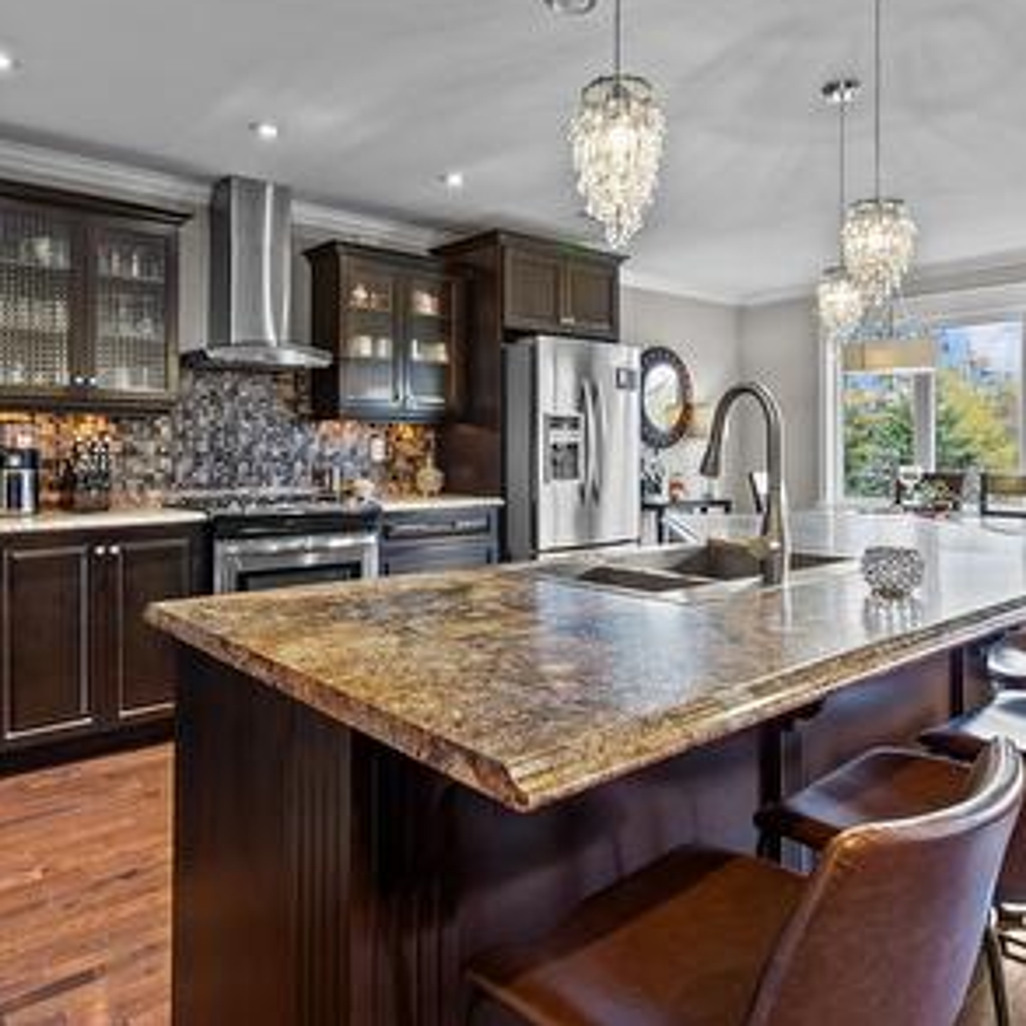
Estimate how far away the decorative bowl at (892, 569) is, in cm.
164.4
